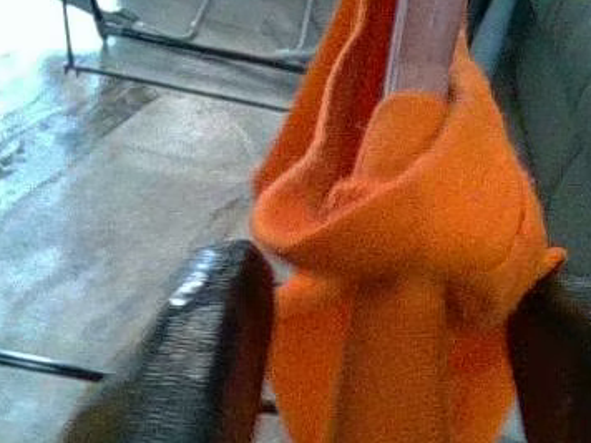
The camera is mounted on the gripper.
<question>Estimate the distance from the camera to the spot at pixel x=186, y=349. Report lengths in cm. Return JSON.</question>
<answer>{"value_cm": 7}</answer>
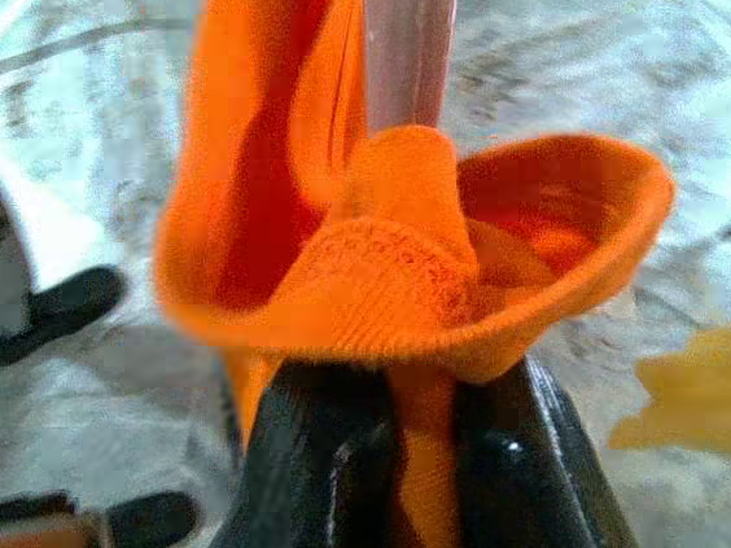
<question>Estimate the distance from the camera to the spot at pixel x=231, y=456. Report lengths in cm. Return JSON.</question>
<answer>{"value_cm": 71}</answer>
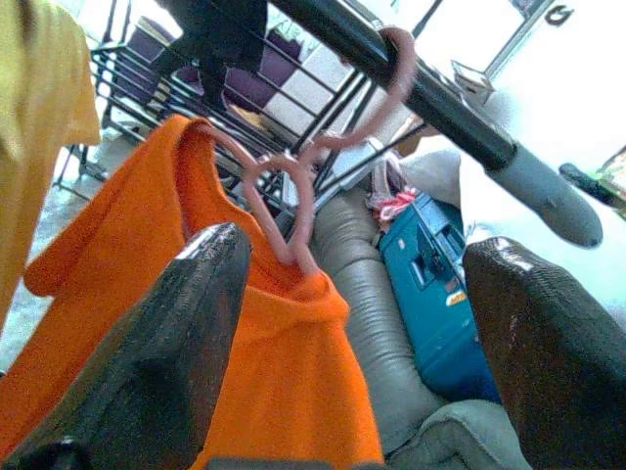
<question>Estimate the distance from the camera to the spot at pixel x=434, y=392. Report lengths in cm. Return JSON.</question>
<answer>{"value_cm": 77}</answer>
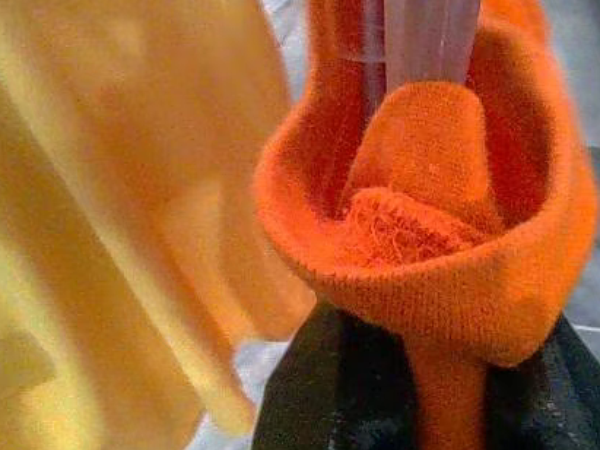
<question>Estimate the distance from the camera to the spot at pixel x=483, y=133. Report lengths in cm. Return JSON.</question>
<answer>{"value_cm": 7}</answer>
